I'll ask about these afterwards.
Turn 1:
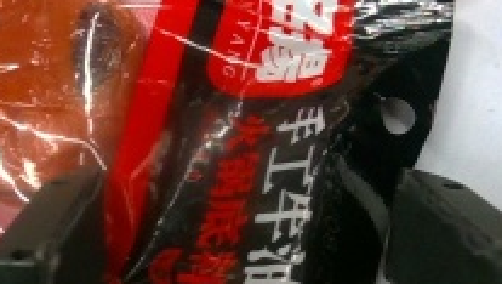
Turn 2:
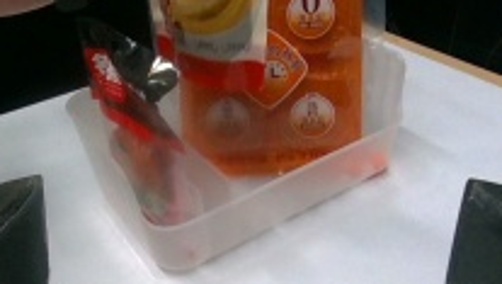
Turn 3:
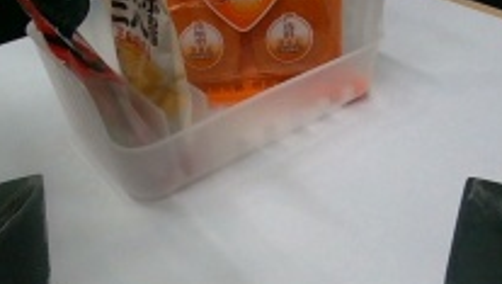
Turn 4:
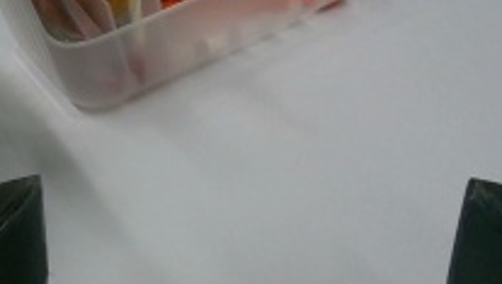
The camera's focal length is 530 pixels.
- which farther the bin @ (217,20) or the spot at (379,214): The bin @ (217,20)
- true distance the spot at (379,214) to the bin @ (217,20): 15.1 centimeters
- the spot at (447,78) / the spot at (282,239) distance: 15.1 centimeters
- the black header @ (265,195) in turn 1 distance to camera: 9.9 centimeters
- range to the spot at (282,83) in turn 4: 32.3 centimeters
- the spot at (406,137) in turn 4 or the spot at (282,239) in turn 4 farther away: The spot at (406,137) in turn 4
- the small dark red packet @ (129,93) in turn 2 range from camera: 32.8 centimeters
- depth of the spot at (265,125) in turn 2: 43.9 centimeters
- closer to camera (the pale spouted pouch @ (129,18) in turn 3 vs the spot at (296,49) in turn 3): The pale spouted pouch @ (129,18) in turn 3
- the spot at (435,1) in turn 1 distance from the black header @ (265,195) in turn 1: 6.0 centimeters
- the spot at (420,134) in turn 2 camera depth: 49.1 centimeters
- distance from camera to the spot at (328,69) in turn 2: 42.9 centimeters
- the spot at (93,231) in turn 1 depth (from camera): 8.0 centimeters
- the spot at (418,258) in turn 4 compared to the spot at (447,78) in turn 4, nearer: The spot at (418,258) in turn 4
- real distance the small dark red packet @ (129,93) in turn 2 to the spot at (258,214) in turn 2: 12.3 centimeters
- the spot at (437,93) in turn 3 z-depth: 43.2 centimeters
